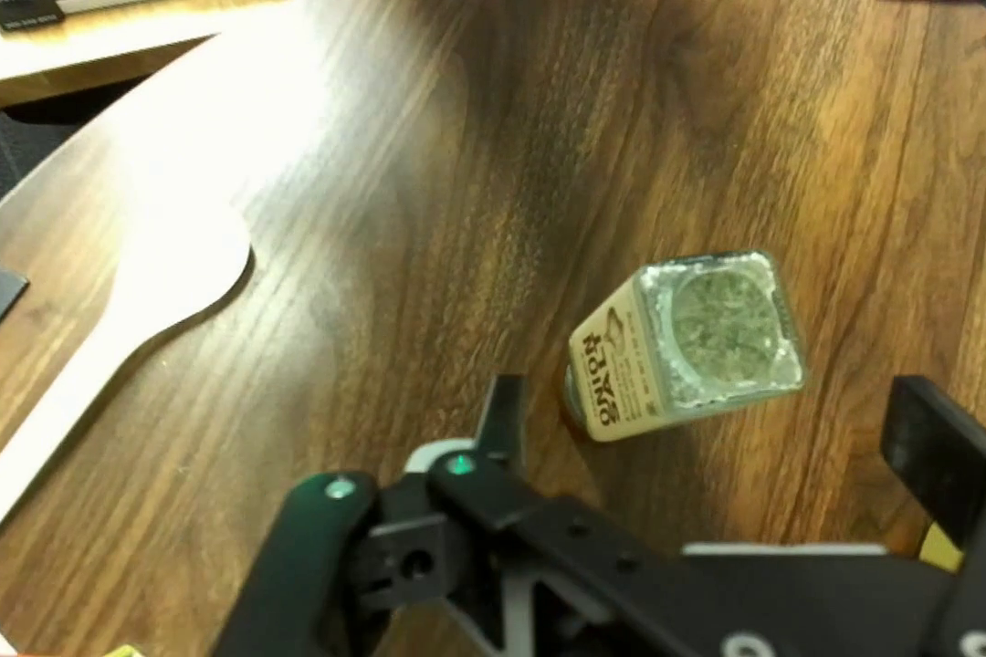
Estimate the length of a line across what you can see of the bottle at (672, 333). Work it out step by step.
Physical span ≈ 4.1 cm
Edges: (654, 264), (694, 418)
Span in the image = √((694 − 654)² + (418 − 264)²) = 159 px
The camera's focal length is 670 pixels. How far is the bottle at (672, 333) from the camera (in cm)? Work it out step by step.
Depth = focal length × physical span ÷ span in the image = 670 × 4.1 ÷ 159 = 17.3 cm
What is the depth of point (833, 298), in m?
0.314
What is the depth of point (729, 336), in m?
0.177
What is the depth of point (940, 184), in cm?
34.9
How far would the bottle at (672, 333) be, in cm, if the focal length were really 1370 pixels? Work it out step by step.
Depth = focal length × physical span ÷ span in the image = 1370 × 4.1 ÷ 159 = 35.3 cm
